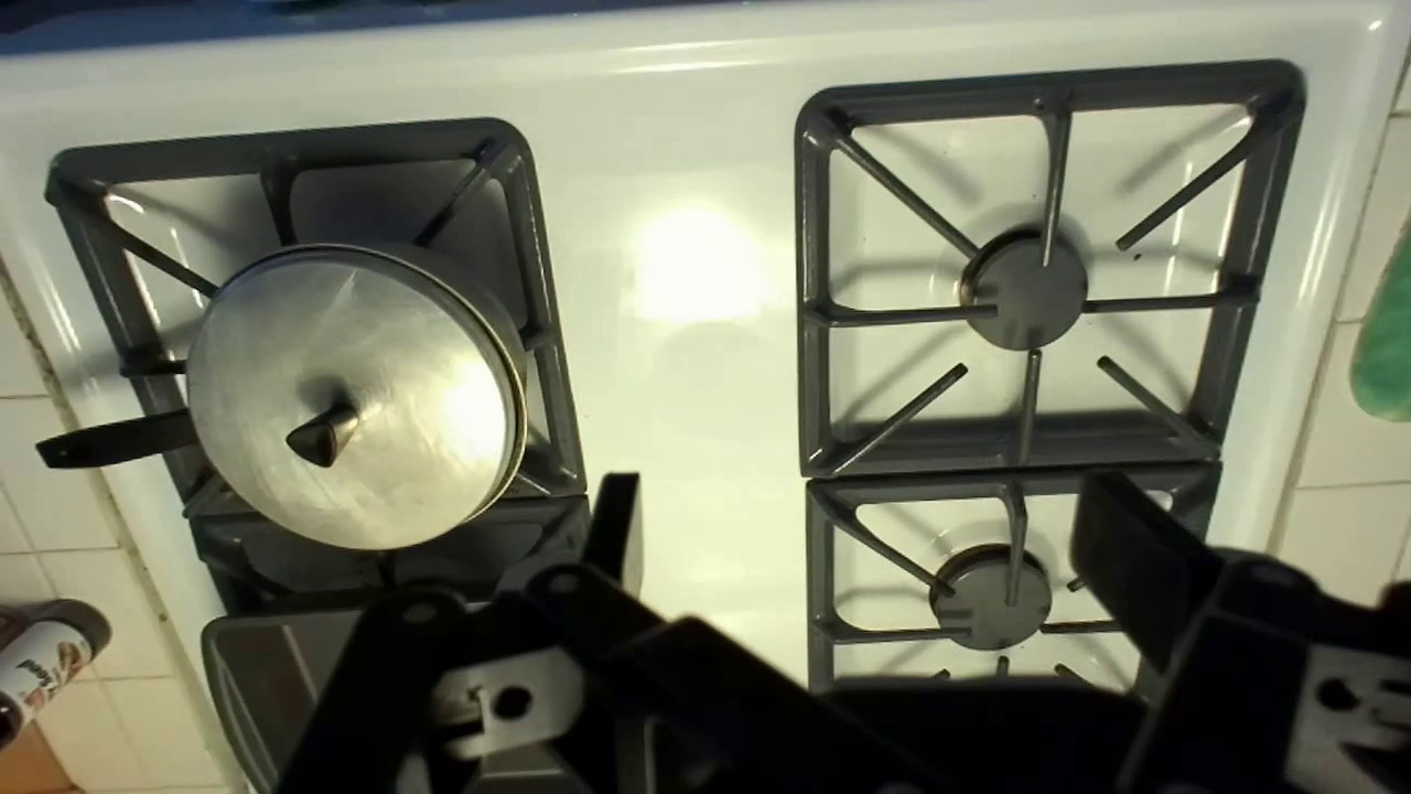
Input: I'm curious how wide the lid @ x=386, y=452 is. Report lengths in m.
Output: 0.159 m
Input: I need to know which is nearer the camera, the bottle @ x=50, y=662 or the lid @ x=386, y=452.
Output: The lid
